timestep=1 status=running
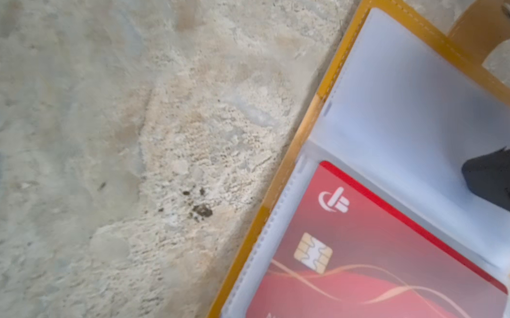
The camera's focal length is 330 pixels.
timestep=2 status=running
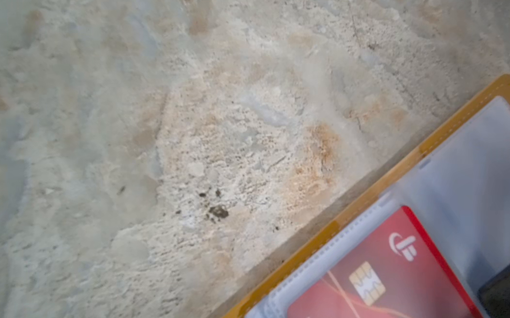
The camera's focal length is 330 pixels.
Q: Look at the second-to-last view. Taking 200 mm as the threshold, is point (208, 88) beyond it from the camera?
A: no
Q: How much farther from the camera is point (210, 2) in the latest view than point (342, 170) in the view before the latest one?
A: 21 mm
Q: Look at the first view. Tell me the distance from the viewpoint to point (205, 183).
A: 108 mm
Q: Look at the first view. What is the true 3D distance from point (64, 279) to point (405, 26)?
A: 151 mm
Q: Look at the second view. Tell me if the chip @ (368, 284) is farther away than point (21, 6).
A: no
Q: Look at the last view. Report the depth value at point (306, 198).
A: 112 mm
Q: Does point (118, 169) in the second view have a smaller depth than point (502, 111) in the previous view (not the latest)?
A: yes
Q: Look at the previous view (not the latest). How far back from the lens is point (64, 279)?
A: 92 mm
